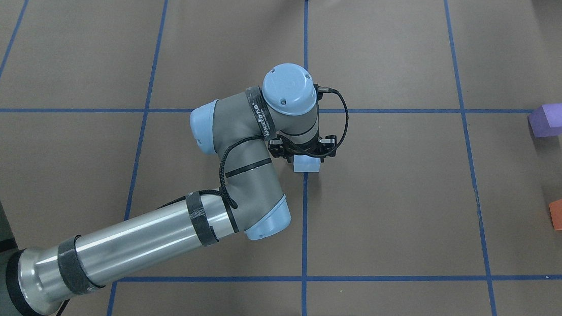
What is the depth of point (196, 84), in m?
0.926
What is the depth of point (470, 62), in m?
0.953
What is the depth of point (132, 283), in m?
0.752
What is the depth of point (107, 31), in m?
0.978
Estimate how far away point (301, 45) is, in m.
0.974
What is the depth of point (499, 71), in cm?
94.4
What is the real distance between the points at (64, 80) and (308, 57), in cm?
64.1
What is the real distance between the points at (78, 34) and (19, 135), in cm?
31.3
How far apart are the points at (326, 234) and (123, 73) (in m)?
0.674
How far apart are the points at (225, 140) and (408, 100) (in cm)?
54.9
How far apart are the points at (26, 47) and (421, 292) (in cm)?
116.8
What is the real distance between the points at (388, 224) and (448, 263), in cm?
15.0
